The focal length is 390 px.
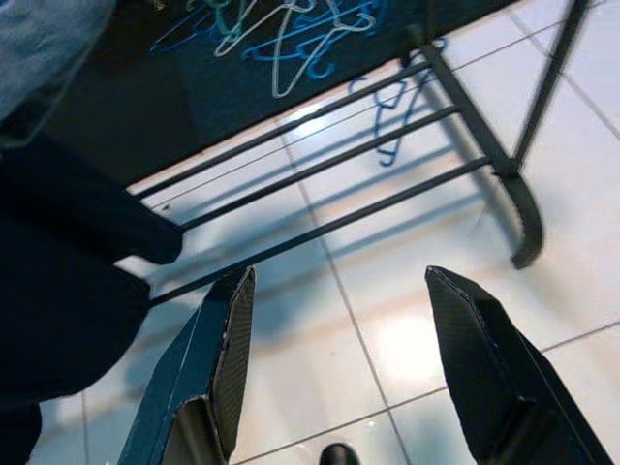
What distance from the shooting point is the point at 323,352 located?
2.081ft

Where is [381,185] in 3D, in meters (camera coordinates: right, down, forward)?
(0.135, -0.077, 0.732)

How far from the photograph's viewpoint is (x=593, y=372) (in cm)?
53.2

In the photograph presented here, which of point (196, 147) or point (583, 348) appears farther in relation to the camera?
point (196, 147)

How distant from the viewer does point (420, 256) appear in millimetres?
657

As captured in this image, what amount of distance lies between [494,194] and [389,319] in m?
0.28

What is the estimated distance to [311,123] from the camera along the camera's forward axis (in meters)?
0.84

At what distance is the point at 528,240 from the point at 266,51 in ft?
2.44

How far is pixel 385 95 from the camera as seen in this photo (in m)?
0.81

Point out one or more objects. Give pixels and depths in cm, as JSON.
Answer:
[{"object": "white tiled floor", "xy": [387, 321], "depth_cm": 62.9}]

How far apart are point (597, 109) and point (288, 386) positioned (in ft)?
2.33

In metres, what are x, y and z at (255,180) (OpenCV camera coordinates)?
(-0.111, -0.095, 0.812)

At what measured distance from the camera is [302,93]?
0.87 m

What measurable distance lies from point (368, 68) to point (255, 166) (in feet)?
1.06

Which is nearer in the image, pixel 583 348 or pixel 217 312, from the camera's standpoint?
pixel 217 312

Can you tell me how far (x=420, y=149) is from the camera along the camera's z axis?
74.2 centimetres

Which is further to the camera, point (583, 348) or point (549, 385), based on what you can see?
point (583, 348)

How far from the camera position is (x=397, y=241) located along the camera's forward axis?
0.68m
